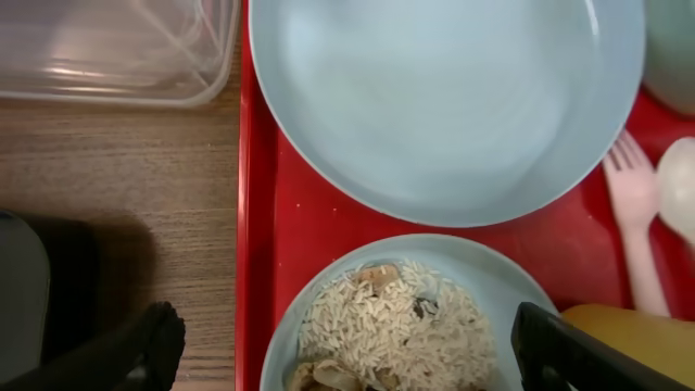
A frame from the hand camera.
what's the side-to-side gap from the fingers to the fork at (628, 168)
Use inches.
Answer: My estimate is 5.7 in right.
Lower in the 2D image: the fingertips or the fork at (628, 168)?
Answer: In the 2D image, the fingertips appear lower than the fork at (628, 168).
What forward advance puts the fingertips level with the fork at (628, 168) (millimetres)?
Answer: Estimated 98 mm.
